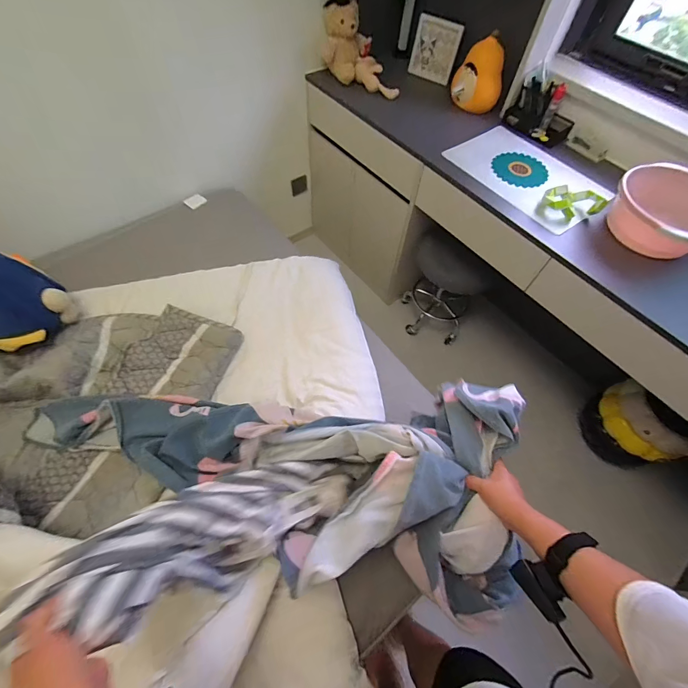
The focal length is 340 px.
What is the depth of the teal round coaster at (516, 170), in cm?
104.8
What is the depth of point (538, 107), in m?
1.048
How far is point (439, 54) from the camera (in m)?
1.237
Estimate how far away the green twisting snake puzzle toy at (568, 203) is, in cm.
93.2
